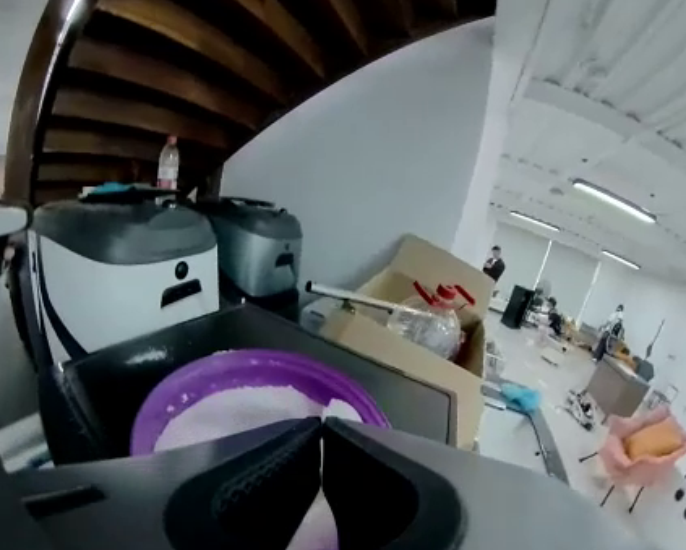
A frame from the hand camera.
The camera's distance to the surface at (492, 370) comes out to 143.1 centimeters.
The camera's distance to the tub seen at (188, 380) comes out to 15.2 centimeters.
The distance between the lens and the surface at (255, 185) is 159.3 centimeters.
Measured in 3D, the distance from the surface at (343, 365) to the tub seen at (188, 380) is 36.1 centimeters.
From the viewpoint of this photo, the surface at (453, 229) is 130.3 centimeters away.
The surface at (492, 370) and the surface at (274, 146) sit about 205.4 centimeters from each other.
From the viewpoint of this photo, the surface at (274, 146) is 149.2 centimeters away.
The depth of the surface at (172, 94) is 92.4 centimeters.
